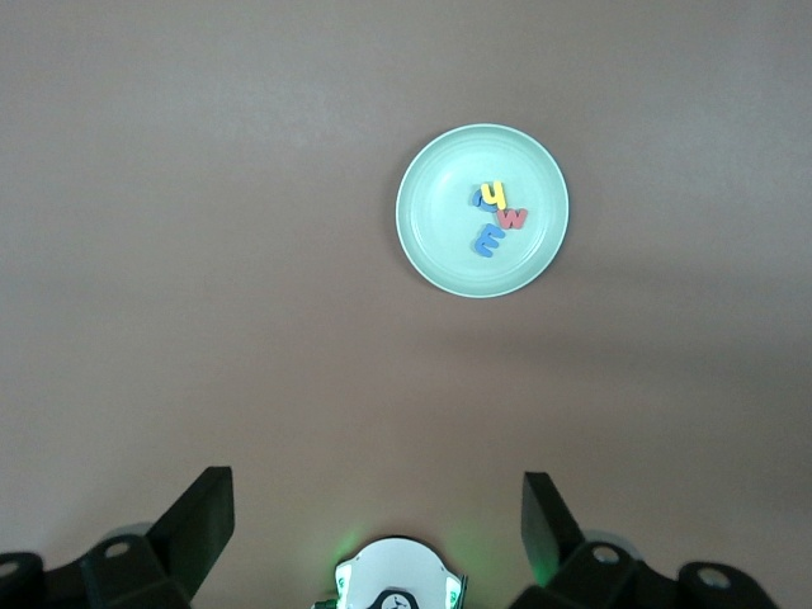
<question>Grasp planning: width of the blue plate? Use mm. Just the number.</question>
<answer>198</answer>
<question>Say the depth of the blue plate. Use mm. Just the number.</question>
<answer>596</answer>
